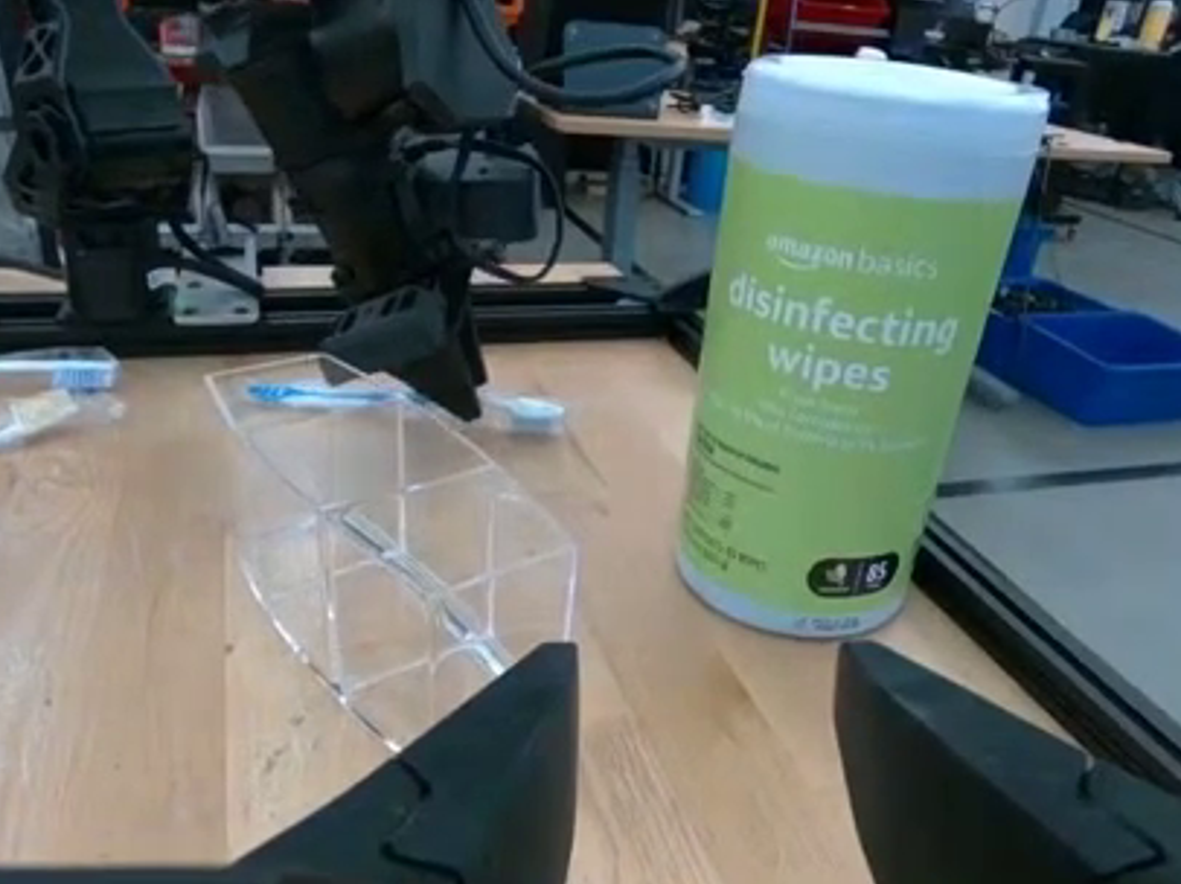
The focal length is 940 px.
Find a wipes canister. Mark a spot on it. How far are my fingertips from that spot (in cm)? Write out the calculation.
Where the fingertips would meet: pixel (708, 675), depth ≈ 10.9 cm
Wipes canister: pixel (850, 335), depth ≈ 32.3 cm
Forward = object depth − fingertip depth = 32.3 − 10.9 = 21.4 cm
Right of the fingertips ≈ 7.0 cm
Down from the fingertips ≈ -8.0 cm
Total distance = √(forward² + right² + down²) = √(21.4² + 7.0² + (-8.0)²) = 23.9 cm
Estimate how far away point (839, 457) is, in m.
0.347
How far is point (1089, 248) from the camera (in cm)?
464.1
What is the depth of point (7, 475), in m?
0.449
